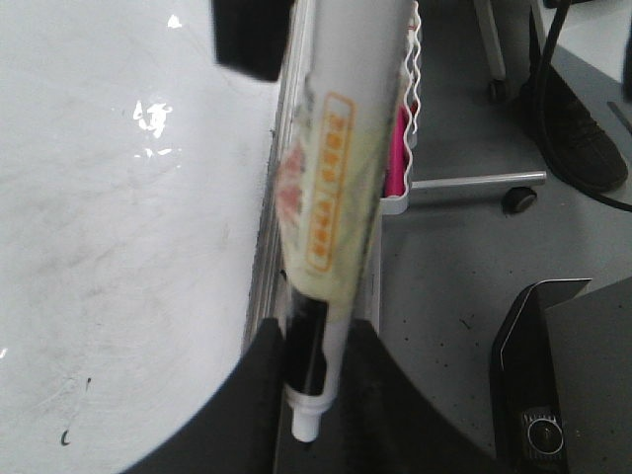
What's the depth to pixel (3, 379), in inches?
6.2 inches
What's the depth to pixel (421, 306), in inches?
43.2 inches
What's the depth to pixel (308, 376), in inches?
4.0 inches
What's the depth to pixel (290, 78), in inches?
10.8 inches
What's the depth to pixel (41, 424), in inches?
6.3 inches
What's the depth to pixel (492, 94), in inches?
49.5 inches
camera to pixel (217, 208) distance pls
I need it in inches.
8.8 inches
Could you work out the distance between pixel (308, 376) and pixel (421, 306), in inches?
40.8 inches
